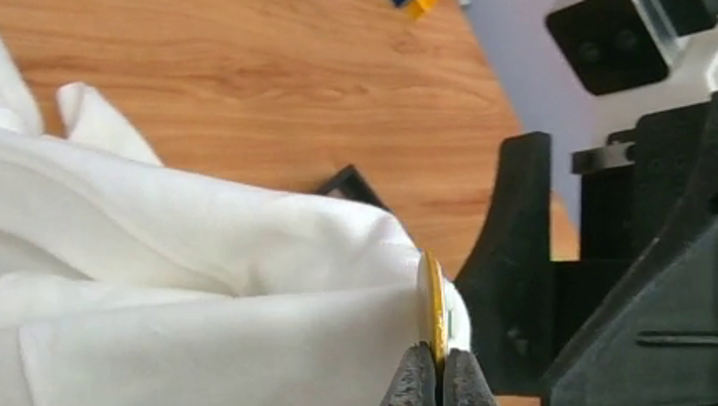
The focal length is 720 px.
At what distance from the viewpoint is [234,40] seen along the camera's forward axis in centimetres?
53.5

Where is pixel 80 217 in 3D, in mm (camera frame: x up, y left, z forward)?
(-5, 91, 250)

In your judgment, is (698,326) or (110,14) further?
(110,14)

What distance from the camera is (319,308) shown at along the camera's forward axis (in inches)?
7.16

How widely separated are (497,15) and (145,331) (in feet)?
2.55

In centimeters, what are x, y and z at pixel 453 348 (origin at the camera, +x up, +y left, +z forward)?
(-3.0, -2.0, 14.4)

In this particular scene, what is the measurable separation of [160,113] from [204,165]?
0.04 meters

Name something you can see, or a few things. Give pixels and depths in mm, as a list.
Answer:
- brooch (435, 305): 148 mm

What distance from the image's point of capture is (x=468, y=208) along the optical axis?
642mm

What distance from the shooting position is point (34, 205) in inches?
10.20

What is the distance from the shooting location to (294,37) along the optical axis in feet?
1.93

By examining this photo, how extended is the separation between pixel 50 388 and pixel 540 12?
771mm

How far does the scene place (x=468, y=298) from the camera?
0.781 feet

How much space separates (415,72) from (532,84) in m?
0.23

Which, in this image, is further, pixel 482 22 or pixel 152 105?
pixel 482 22

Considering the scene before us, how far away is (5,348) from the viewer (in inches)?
8.18

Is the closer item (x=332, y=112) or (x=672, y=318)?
(x=672, y=318)

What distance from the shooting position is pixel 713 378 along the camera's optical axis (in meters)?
0.19
